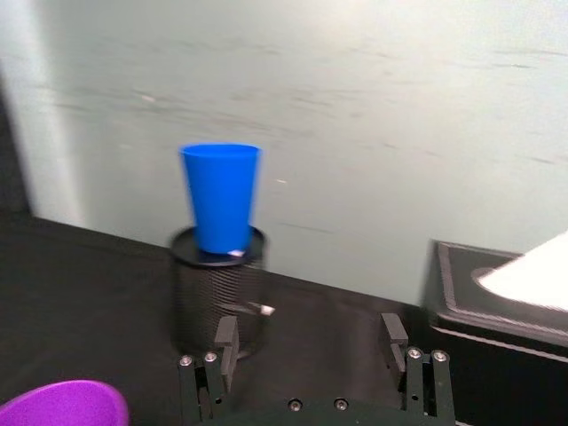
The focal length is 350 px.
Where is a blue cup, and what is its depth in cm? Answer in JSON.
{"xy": [219, 169], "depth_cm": 25.3}
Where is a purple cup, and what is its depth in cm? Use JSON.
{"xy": [85, 403], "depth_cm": 18.1}
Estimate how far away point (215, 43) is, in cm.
66.0
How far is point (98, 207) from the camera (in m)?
0.94
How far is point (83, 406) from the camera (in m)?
0.18
